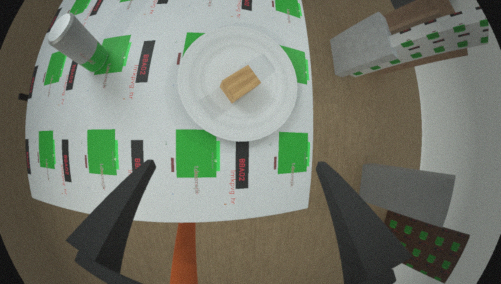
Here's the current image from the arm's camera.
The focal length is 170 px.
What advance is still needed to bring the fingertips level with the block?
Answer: 18.6 centimetres
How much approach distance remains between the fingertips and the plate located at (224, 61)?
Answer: 23.8 centimetres
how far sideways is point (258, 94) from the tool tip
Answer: 2.5 centimetres right
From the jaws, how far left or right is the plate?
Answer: 3.5 centimetres left
